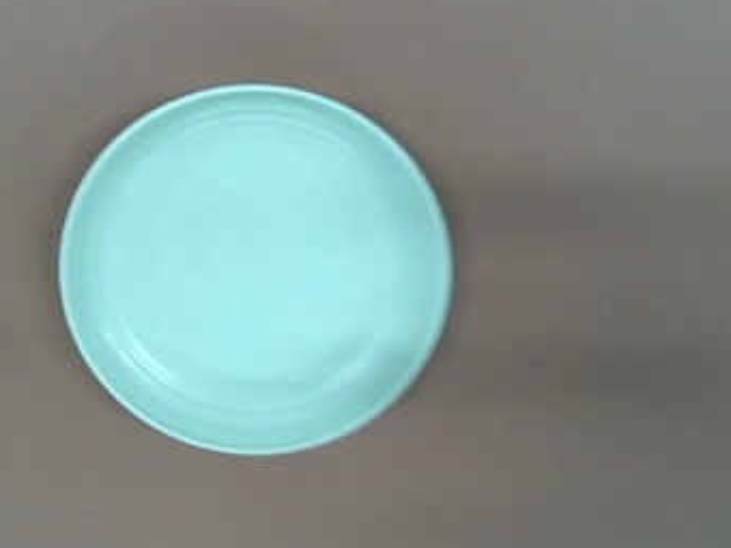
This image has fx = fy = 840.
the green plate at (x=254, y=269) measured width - 200mm.
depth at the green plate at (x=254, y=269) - 448mm.
